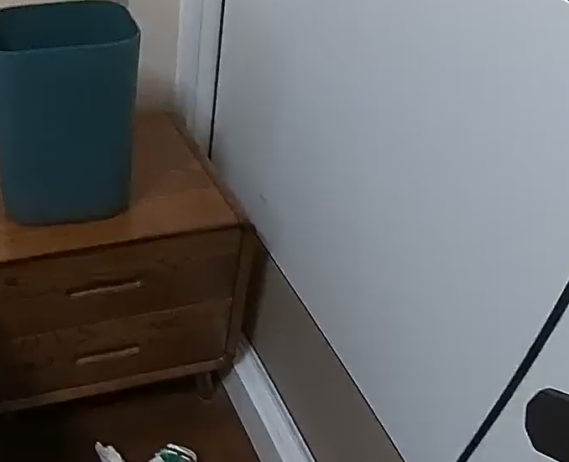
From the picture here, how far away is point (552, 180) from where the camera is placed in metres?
0.524

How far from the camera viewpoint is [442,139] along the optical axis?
65.6cm

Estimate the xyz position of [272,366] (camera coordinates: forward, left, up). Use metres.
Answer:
(1.147, 0.020, -0.250)

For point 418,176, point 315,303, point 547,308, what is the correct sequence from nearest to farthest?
point 547,308
point 418,176
point 315,303

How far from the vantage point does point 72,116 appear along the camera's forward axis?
770 millimetres

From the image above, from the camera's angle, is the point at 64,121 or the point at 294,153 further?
the point at 294,153

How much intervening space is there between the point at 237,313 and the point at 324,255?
0.244 metres

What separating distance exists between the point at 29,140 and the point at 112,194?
0.158 m

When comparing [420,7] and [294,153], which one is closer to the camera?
[420,7]

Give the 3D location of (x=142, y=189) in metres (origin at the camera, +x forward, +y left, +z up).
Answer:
(0.983, 0.224, 0.069)

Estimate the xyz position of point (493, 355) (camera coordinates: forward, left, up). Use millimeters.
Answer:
(621, -221, -121)

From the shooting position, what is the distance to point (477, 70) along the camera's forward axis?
58.9 cm

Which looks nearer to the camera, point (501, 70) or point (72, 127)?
point (501, 70)

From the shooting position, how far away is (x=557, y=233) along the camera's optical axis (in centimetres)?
52.6

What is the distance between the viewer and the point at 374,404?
84.3 centimetres

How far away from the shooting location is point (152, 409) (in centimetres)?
115.8

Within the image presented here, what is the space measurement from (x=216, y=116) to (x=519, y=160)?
756 millimetres

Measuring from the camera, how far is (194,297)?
102.2 centimetres

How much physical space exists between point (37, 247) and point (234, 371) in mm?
513

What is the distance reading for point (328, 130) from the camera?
86.0 centimetres

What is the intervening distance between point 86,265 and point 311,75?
1.391ft

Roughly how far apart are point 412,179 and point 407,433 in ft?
1.059

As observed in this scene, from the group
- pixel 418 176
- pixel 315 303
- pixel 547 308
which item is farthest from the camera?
pixel 315 303
